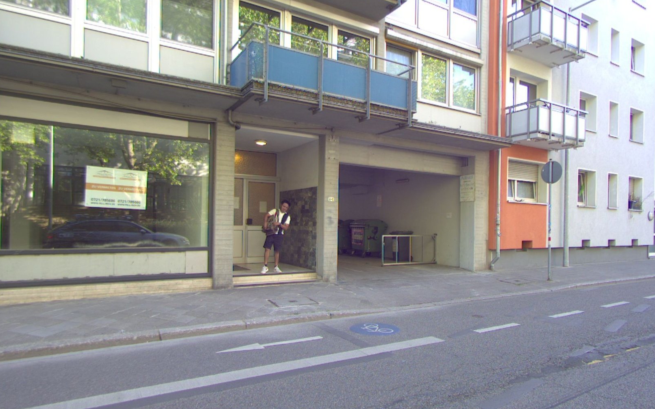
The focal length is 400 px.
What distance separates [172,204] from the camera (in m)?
11.7

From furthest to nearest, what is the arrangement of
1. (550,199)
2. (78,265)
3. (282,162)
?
(550,199) > (282,162) > (78,265)

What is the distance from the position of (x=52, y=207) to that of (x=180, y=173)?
11408mm

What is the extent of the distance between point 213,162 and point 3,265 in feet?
12.6

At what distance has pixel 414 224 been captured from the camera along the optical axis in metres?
14.5

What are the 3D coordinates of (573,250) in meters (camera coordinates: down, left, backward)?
(1.68, -9.23, -15.07)

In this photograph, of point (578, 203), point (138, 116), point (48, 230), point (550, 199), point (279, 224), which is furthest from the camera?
point (48, 230)

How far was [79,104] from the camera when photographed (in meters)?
7.08

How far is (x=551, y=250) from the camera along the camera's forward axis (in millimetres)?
14368

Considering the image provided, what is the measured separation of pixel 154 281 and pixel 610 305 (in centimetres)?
868

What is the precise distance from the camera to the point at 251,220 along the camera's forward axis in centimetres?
1113

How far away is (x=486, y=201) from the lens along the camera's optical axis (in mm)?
12477

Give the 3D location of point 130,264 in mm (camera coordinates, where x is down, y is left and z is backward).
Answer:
(1078, 3692, -7420)

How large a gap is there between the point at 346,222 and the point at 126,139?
9.96m

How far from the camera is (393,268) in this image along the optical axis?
438 inches

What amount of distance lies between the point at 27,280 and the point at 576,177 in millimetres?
17559

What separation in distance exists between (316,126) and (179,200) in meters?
4.38

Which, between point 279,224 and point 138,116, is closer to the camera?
point 138,116

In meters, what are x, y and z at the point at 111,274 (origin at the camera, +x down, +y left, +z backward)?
(1.23, 3.94, -7.20)

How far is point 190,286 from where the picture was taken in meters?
7.90

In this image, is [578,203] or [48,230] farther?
[48,230]

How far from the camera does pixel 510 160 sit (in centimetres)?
1334

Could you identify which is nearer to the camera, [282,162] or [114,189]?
[114,189]
